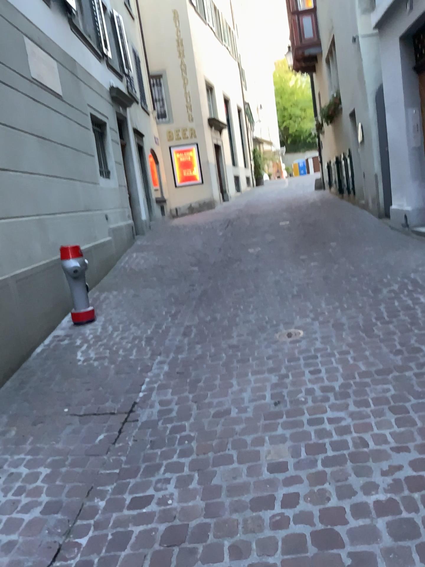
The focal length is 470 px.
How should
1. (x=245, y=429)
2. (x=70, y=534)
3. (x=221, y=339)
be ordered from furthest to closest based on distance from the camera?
(x=221, y=339)
(x=245, y=429)
(x=70, y=534)

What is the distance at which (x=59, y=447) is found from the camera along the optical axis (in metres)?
2.52

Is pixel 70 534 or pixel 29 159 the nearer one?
pixel 70 534

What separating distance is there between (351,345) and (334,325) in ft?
1.37

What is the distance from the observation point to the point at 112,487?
2143 mm

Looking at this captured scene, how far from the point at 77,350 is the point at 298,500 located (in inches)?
102

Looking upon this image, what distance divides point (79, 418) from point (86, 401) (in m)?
0.23

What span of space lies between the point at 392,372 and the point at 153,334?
2052 millimetres

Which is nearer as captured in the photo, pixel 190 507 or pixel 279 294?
pixel 190 507

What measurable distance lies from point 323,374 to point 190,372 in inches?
35.4

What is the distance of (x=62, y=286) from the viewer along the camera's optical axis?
484cm

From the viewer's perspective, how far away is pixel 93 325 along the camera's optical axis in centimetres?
446

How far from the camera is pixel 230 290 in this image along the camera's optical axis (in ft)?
15.9

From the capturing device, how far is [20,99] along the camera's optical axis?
4.58m

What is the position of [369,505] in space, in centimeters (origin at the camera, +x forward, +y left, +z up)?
(171, -57, -82)

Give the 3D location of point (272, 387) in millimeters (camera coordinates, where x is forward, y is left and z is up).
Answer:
(2746, -352, -638)

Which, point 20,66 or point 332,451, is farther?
point 20,66

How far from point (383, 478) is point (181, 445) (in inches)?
37.9

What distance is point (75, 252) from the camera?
181 inches

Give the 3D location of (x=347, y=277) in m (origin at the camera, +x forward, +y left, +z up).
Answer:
(4.51, -1.29, 0.00)

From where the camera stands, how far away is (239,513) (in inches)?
71.0

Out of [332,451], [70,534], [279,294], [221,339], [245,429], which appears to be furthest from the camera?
[279,294]

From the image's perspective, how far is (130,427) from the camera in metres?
2.61
